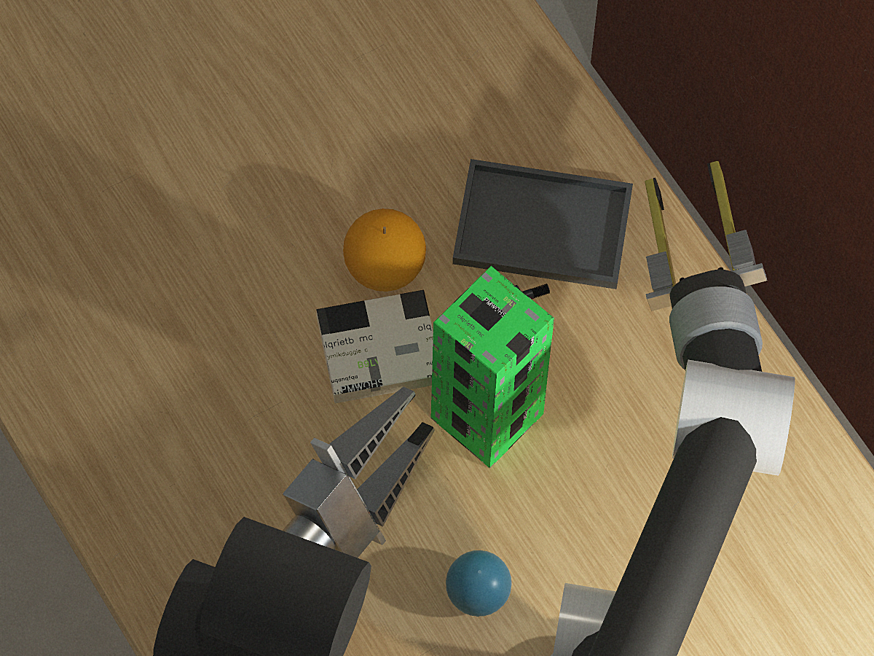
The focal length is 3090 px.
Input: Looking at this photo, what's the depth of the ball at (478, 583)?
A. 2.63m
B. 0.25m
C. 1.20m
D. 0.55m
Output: A
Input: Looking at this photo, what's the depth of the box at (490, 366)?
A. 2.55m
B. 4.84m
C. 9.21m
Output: A
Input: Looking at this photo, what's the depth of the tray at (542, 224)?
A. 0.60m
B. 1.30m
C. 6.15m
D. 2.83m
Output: D
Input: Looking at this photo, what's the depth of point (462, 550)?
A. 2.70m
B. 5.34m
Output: A
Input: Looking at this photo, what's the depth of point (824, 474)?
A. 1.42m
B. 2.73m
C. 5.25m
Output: B
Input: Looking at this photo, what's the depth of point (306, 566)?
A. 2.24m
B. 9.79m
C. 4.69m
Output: A
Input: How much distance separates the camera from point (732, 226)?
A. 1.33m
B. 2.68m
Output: B
